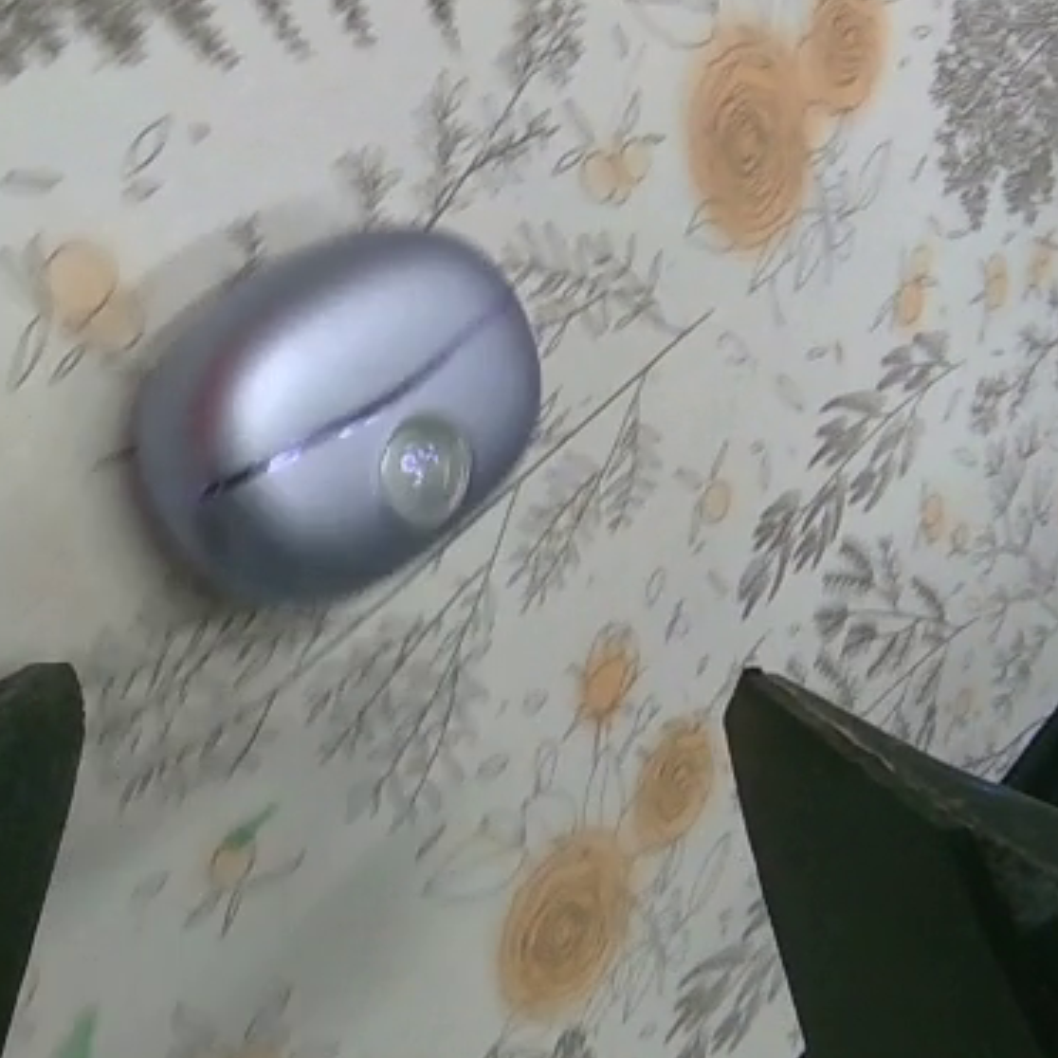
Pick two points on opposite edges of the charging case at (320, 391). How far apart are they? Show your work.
Actual size ≈ 4.6 cm
Opposite edges: (253, 273), (414, 558)
Size in pixels = √((414 - 253)² + (558 - 273)²) = 327 px
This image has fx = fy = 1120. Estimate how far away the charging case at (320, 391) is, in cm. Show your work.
Depth = focal length · actual size / size in pixels = 1120 · 4.6 / 327 = 15.8 cm
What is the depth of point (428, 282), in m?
0.157
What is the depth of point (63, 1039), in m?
0.168
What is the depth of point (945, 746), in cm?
33.8
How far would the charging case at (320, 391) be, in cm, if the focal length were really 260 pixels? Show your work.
Depth = focal length · actual size / size in pixels = 260 · 4.6 / 327 = 3.7 cm
